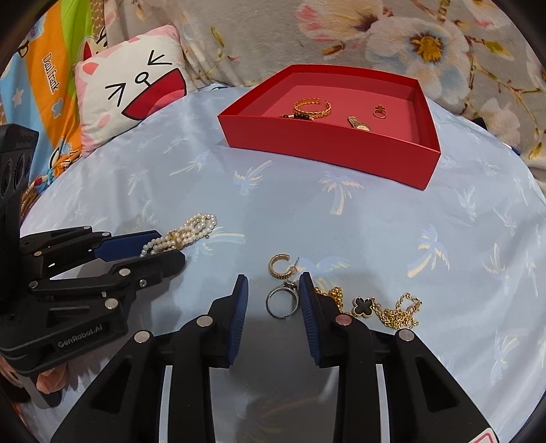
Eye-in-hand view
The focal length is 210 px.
the surface at (344, 189) to the surface at (276, 326) straight line	13.2 cm
closer to viewer the surface at (233, 384) vs the surface at (344, 189)	the surface at (233, 384)
distance the surface at (233, 384) to the surface at (240, 173)	18.9 cm
which nearer the surface at (276, 326) vs the surface at (240, 173)	the surface at (276, 326)
the surface at (121, 326) camera depth	7.0 cm
the surface at (272, 144) observed depth	22.1 cm
the surface at (121, 326) ↔ the surface at (204, 340) distance	4.5 cm
camera range to the surface at (204, 340)	6.5 cm
